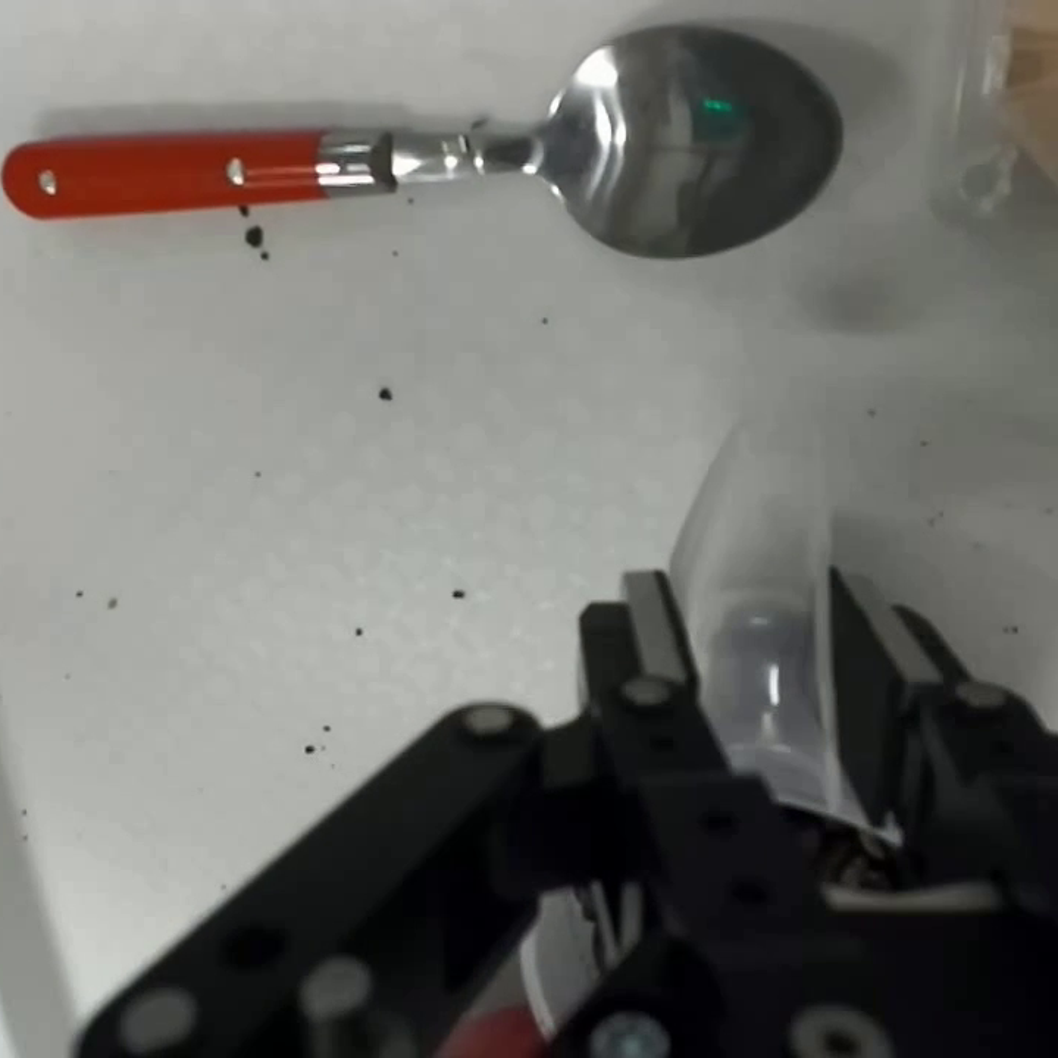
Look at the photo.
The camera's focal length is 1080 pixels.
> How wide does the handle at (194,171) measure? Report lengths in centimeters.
1.6 cm
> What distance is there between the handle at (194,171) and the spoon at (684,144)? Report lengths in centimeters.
10.9 cm
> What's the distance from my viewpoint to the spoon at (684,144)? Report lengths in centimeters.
18.9 cm
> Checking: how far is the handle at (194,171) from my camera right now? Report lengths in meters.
0.232 m
